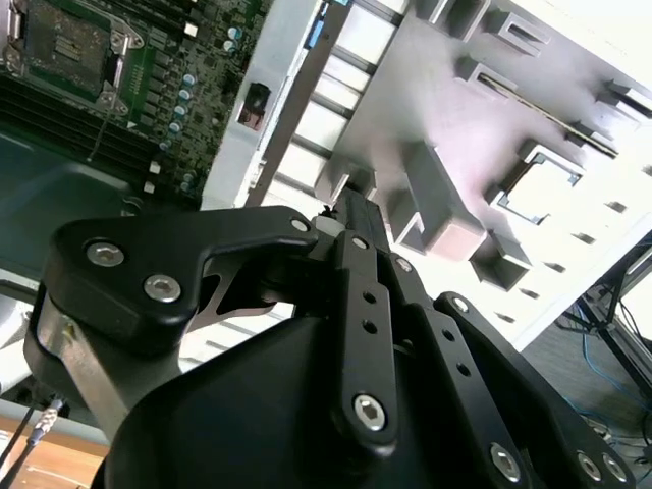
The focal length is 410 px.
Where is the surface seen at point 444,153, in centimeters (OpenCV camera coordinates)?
(10.5, -7.8, 35.1)

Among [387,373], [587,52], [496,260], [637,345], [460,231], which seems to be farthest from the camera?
[637,345]

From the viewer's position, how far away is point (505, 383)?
0.316 feet

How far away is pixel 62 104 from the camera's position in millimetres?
323

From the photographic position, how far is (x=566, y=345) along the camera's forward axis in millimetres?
1558

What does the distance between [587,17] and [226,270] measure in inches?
13.31

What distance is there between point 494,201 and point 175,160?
281 millimetres

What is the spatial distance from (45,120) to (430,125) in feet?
1.051

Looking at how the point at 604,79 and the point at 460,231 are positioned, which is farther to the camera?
the point at 604,79

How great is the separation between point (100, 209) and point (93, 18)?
140mm

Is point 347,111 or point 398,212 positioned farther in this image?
point 398,212

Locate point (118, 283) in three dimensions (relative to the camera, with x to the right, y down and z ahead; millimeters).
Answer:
(-36, 7, 70)

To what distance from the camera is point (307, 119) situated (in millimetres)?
345

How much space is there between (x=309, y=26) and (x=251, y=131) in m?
0.050

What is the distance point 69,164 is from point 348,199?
29.9 cm

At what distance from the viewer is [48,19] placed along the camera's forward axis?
0.291 m

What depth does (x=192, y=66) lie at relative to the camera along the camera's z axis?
307 millimetres

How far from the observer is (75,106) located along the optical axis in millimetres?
324

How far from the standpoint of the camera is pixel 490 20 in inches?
11.47

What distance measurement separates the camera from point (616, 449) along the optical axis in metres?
1.898

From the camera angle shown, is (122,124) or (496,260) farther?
(496,260)

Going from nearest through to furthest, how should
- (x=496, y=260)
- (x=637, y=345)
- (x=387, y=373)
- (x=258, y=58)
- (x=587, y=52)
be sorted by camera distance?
(x=387, y=373) < (x=258, y=58) < (x=587, y=52) < (x=496, y=260) < (x=637, y=345)

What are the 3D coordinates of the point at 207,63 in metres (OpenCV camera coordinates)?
(-0.088, -0.135, 0.304)
